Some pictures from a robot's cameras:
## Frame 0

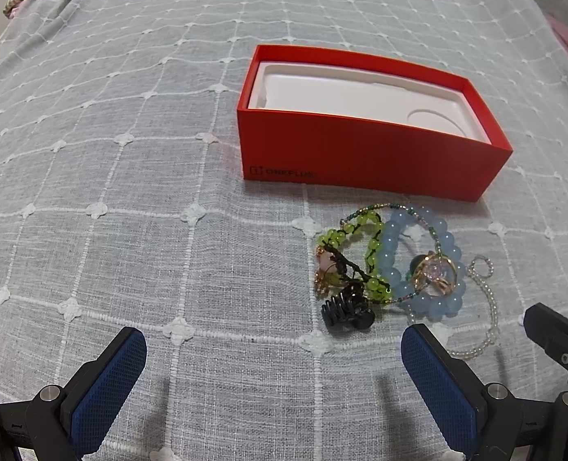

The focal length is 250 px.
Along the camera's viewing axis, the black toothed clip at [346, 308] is 15 centimetres out.
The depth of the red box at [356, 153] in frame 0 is 18 centimetres.
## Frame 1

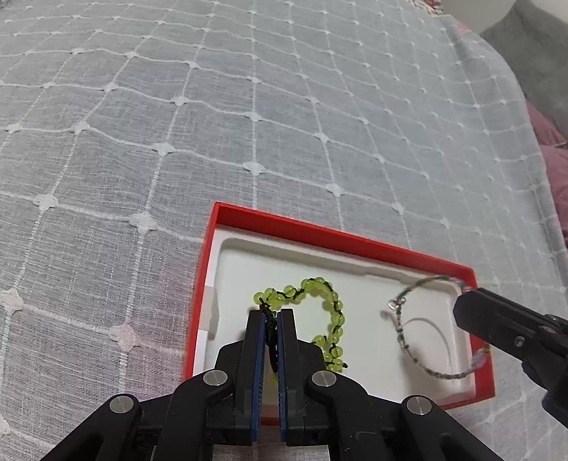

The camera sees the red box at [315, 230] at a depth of 16 centimetres.
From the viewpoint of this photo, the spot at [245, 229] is 15 centimetres away.
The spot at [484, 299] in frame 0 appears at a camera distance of 16 centimetres.
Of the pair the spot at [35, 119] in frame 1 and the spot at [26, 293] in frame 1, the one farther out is the spot at [35, 119] in frame 1.
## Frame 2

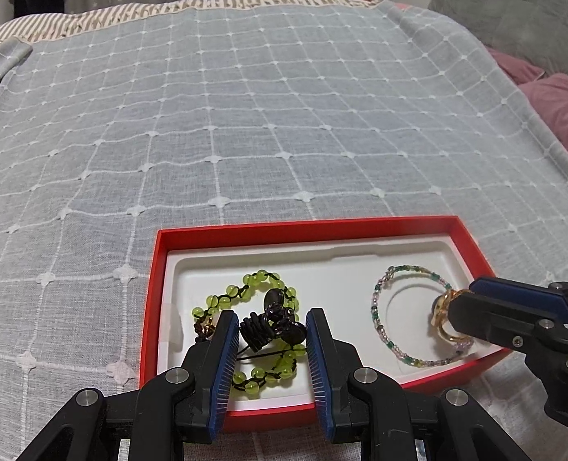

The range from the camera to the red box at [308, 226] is 17 centimetres.
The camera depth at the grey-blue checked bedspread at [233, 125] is 36 centimetres.
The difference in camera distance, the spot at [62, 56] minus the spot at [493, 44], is -30 centimetres.
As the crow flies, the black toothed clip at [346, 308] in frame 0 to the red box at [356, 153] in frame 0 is 10 centimetres.
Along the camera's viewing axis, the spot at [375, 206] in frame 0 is 20 centimetres out.
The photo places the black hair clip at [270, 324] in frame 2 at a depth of 12 centimetres.
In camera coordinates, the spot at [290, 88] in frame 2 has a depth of 47 centimetres.
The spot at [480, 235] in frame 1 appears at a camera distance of 33 centimetres.
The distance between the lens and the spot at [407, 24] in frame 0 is 43 centimetres.
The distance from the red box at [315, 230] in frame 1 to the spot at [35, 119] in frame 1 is 25 centimetres.
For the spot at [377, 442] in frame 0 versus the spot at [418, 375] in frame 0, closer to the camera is the spot at [418, 375] in frame 0.
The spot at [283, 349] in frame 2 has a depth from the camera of 13 centimetres.
